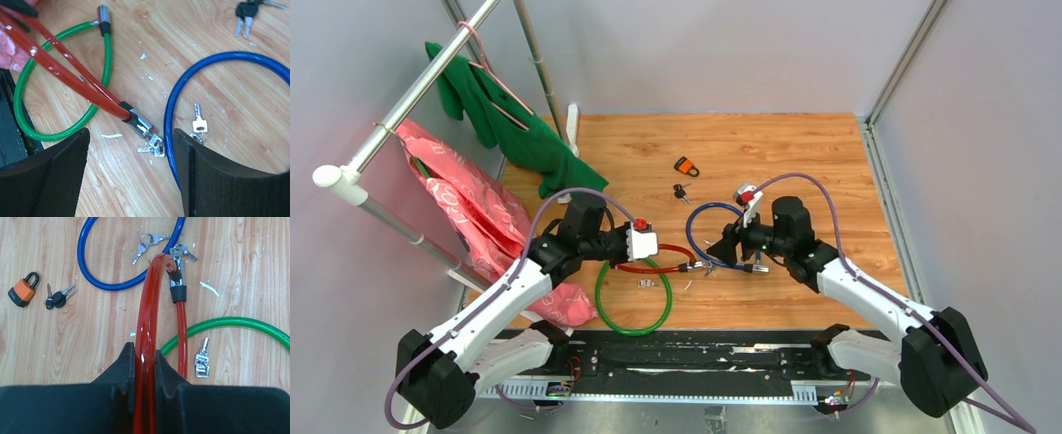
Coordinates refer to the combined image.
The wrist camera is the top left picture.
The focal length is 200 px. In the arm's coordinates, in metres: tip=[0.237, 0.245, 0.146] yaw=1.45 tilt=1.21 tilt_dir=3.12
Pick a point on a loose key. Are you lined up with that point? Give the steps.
Loose key: at (199, 123)
Spot straight below the gripper: (158, 151)
Offset right in the image ≈ 0.056 m
Offset up in the image ≈ 0.035 m
Image right, in the arm's axes = (cos(yaw), sin(yaw)) = (cos(1.45), sin(1.45)) = (0.121, 0.993)
Image up, in the arm's axes = (-sin(yaw), cos(yaw)) = (-0.993, 0.121)
Move = offset right × image right + offset up × image up = 0.056 × (0.121, 0.993) + 0.035 × (-0.993, 0.121) = (-0.028, 0.060) m
Target = tip + move = (0.237, 0.245) + (-0.028, 0.060) = (0.209, 0.305) m
Distance to move = √((-0.028)² + 0.060²) = 0.066 m
Lined up (within 0.02 m)? 0.066 ≥ 0.02, so no
